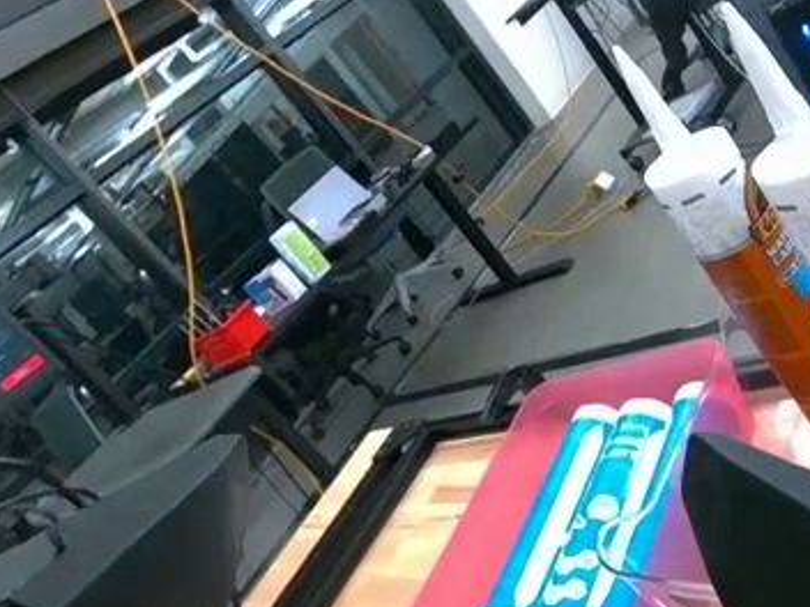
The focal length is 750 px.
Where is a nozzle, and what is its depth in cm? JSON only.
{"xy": [788, 106], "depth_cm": 31.9}
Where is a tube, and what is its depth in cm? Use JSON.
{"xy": [760, 274], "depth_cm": 41.5}
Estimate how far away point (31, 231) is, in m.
3.65
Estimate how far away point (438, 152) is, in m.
3.25
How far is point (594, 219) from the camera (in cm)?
358.5
